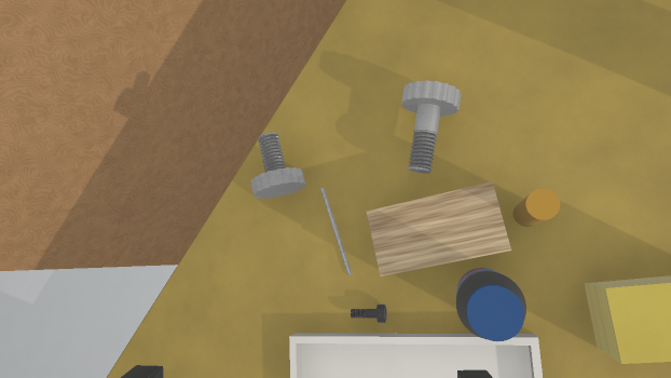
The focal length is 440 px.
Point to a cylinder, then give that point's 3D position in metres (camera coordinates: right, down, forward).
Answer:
[536, 207], at (0.134, 0.013, 0.291)

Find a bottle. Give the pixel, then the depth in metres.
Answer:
[490, 305], 0.243 metres

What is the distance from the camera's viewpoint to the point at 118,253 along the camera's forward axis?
0.748 m

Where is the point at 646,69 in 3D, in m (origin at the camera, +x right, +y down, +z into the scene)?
(0.249, -0.095, 0.351)

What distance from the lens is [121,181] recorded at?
0.663m

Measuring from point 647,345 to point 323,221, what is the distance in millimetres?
255

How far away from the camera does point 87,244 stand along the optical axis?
0.676 m

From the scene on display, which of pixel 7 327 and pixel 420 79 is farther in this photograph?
pixel 7 327

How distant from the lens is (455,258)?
13.12 inches

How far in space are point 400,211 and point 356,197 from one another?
0.201ft

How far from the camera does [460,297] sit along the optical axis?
277 mm

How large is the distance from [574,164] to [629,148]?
0.041m

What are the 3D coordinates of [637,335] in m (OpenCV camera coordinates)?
(0.195, 0.094, 0.282)

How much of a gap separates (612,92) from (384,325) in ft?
0.881

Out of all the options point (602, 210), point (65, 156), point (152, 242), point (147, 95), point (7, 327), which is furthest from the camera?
point (7, 327)

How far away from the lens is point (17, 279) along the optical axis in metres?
1.558

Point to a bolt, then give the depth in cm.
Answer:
(371, 313), 37.0 cm

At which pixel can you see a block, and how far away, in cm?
(438,229), 34.0 cm

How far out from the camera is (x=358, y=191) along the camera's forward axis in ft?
1.314

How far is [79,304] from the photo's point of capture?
1472 mm
